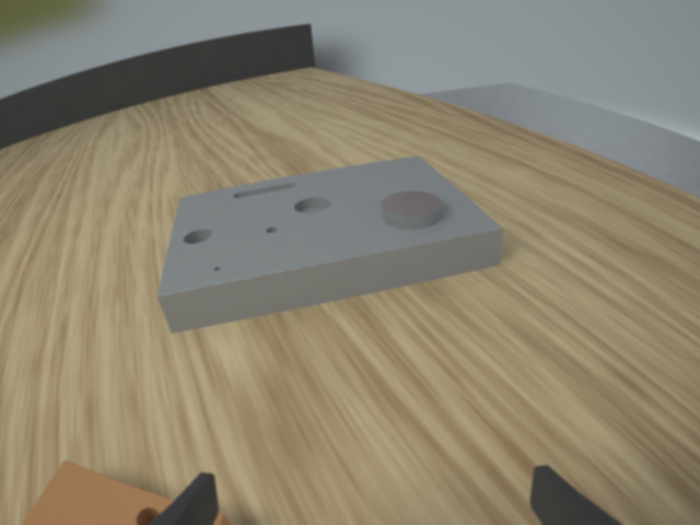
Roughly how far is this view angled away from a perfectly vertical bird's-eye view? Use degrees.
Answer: 58
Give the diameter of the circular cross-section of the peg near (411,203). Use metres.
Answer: 0.04
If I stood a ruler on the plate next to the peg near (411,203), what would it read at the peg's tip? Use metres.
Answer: 0.01
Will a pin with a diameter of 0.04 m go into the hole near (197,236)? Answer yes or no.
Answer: no
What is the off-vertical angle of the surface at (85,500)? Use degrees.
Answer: 90
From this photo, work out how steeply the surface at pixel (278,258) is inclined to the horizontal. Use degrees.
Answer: 0
